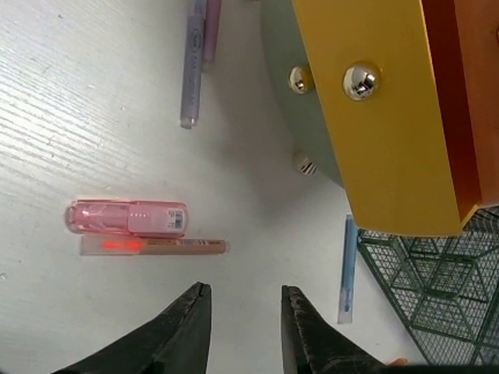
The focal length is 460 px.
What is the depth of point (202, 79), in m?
0.352
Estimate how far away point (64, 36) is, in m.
0.280
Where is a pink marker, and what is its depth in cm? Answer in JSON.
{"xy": [140, 218], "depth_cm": 31.4}
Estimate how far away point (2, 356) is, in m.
0.272
